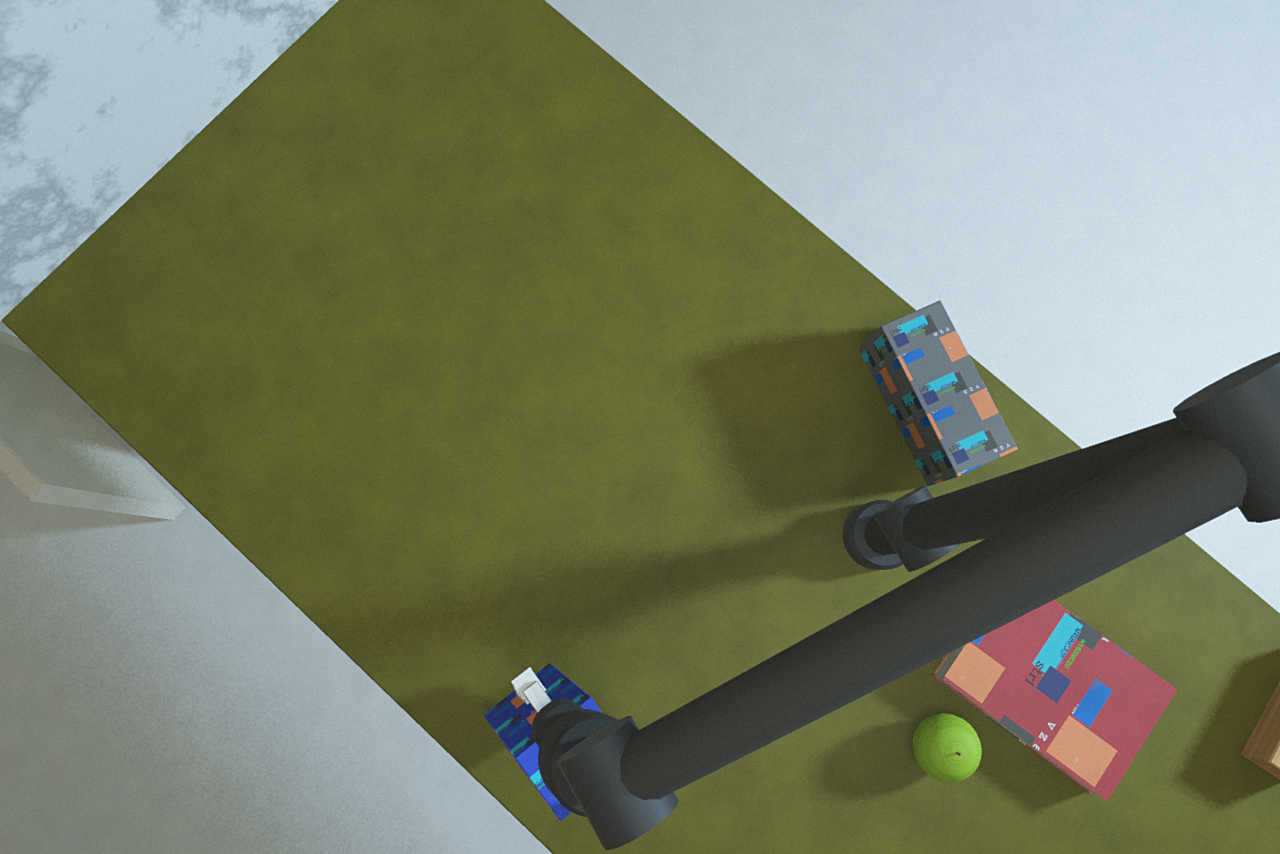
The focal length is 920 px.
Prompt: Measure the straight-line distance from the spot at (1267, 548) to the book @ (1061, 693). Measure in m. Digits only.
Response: 1.237

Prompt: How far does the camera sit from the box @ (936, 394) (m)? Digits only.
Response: 0.869

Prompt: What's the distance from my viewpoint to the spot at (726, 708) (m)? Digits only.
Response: 0.500

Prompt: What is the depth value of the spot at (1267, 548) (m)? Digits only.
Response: 1.799

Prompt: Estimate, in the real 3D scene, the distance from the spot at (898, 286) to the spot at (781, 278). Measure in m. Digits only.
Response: 0.988

